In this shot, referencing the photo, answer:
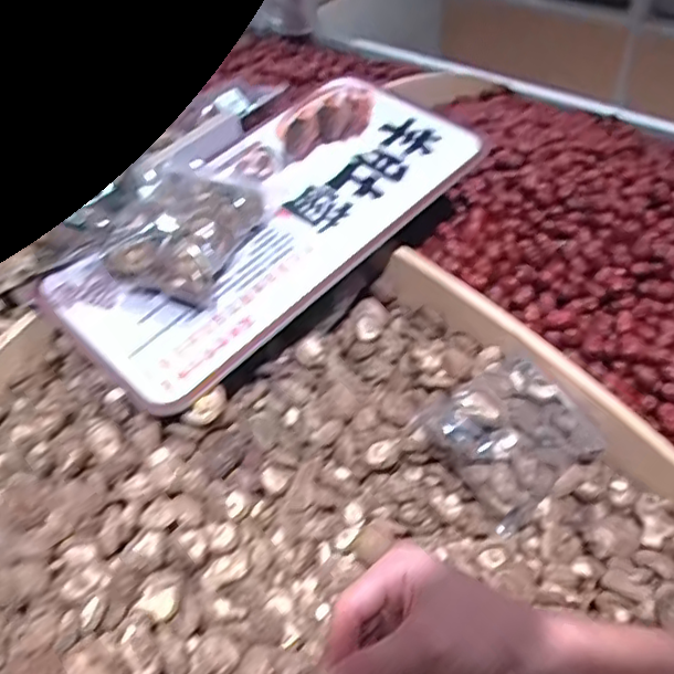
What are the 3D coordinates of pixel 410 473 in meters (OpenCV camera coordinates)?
(0.074, 0.138, 0.676)

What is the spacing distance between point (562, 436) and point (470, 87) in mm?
901

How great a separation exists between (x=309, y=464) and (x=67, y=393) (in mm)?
266

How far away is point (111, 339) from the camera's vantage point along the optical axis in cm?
64.8

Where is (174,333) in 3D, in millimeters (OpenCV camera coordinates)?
(-157, -4, 646)

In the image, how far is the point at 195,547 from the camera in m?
0.567

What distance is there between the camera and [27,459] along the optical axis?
622 mm

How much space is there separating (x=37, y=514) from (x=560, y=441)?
48.1 centimetres

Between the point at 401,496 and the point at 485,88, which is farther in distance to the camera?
the point at 485,88

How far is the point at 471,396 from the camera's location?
0.638 meters

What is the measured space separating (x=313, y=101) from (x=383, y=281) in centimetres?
25.7

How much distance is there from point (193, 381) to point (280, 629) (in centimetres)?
22.4

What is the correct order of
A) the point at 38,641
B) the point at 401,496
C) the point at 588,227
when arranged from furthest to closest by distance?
1. the point at 588,227
2. the point at 401,496
3. the point at 38,641

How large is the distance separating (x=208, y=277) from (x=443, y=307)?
0.877ft

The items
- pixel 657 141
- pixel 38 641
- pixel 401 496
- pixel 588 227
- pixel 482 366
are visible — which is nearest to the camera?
pixel 38 641

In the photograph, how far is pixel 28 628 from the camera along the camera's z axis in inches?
21.09

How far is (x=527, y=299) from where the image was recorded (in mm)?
764

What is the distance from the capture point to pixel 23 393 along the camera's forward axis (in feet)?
2.380

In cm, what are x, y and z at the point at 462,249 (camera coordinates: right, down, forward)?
(14.9, -10.4, 79.6)

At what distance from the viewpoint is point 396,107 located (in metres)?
0.820

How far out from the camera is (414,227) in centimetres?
83.5

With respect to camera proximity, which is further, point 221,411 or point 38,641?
point 221,411
